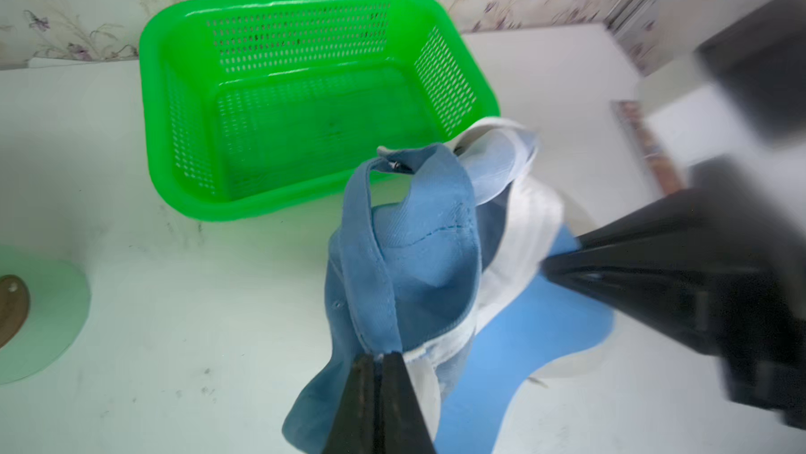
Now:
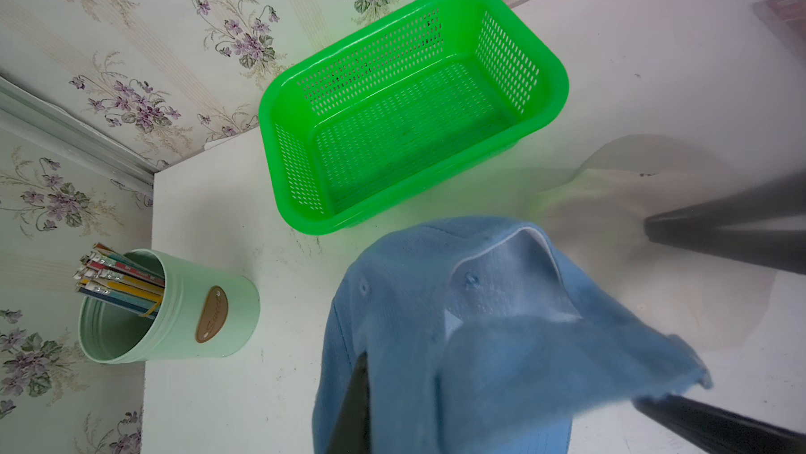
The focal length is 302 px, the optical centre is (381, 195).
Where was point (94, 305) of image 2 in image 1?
out of view
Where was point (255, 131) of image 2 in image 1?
[128, 65]
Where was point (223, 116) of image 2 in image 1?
[74, 29]
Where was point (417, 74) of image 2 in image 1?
[353, 64]
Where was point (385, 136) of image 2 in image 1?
[307, 121]
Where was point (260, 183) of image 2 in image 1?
[121, 136]
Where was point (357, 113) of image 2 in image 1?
[277, 85]
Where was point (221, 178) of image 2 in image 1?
[53, 114]
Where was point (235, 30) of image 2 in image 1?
out of view
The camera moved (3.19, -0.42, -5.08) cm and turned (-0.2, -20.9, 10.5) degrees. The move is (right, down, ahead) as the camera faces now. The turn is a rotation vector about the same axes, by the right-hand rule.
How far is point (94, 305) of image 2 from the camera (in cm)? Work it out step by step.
Match in image 1: out of view, so can't triangulate
Estimated depth ≈ 32.4 cm
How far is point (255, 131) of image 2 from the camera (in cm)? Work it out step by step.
Match in image 1: (128, 65)
Lens distortion: small, but non-square pixels can throw off triangulation
Estimated depth ≈ 56.9 cm
